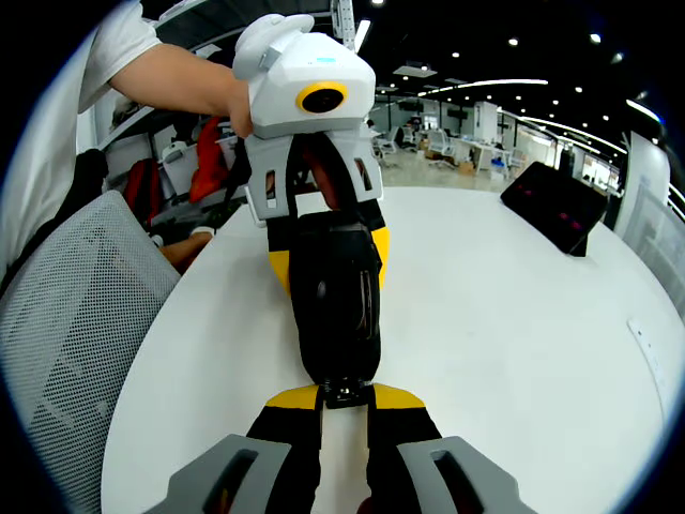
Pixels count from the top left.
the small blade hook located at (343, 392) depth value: 12 centimetres
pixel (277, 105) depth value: 9 centimetres
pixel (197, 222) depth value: 124 centimetres
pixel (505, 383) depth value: 11 centimetres
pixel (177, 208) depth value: 94 centimetres
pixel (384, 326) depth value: 17 centimetres
